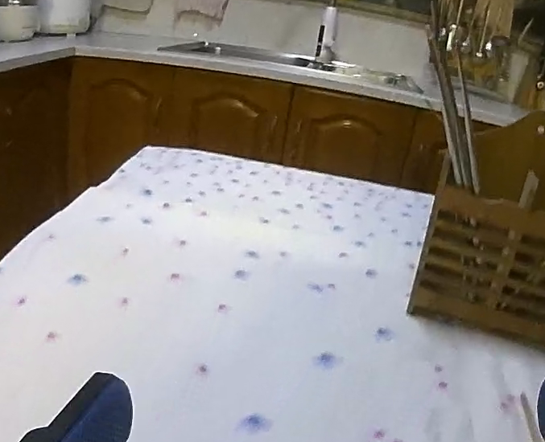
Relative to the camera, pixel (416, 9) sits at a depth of 177 centimetres.
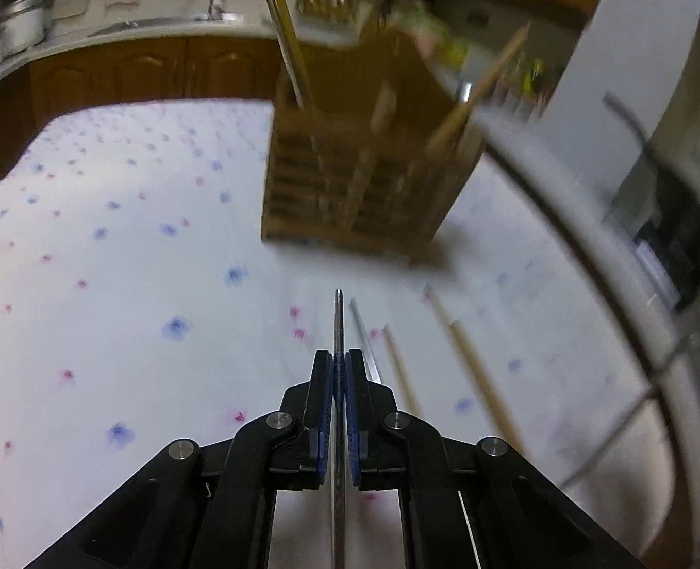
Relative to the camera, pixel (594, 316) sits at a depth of 33 centimetres.
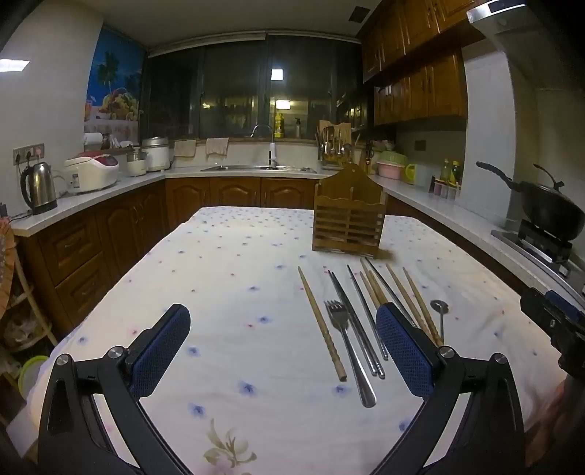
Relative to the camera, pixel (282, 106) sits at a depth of 186 centimetres.
